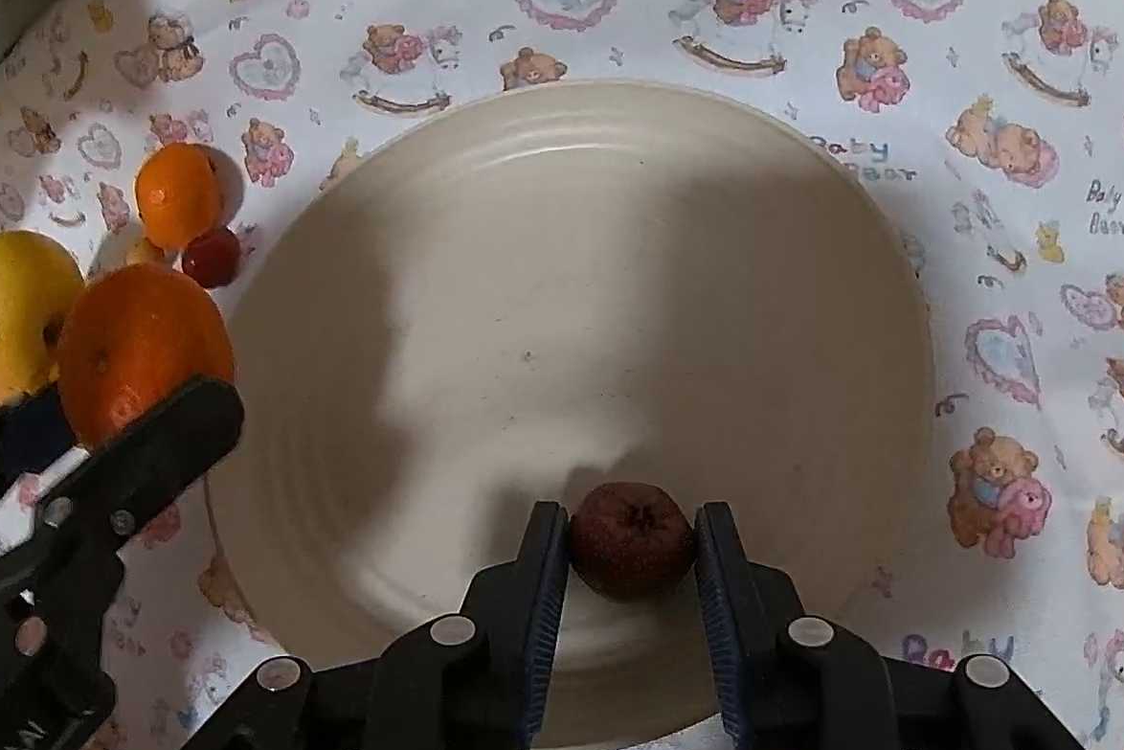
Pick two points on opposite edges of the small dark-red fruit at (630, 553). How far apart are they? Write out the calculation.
Physical size ≈ 2.5 cm
Endpoints: (630, 482), (630, 602)
Apparent size = 602 − 482 = 120 px
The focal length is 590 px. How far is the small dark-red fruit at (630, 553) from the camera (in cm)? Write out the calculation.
Distance = focal length × physical size / apparent size = 590 × 2.5 / 120 = 12.3 cm
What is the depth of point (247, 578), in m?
0.12
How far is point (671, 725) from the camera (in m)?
0.09
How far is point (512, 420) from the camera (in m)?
0.15
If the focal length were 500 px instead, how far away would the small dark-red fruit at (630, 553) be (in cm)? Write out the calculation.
Distance = focal length × physical size / apparent size = 500 × 2.5 / 120 = 10.4 cm
